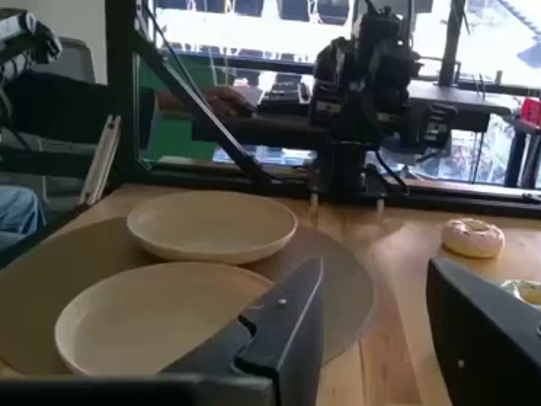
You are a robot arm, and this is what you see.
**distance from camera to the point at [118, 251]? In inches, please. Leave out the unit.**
21.7

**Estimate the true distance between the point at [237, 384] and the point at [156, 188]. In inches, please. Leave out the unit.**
29.8

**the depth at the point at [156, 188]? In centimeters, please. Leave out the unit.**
78.2

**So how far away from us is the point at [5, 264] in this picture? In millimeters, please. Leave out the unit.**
514

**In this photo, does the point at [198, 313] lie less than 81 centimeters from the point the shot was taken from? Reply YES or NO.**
YES

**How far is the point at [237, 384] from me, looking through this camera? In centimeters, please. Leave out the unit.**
4.6

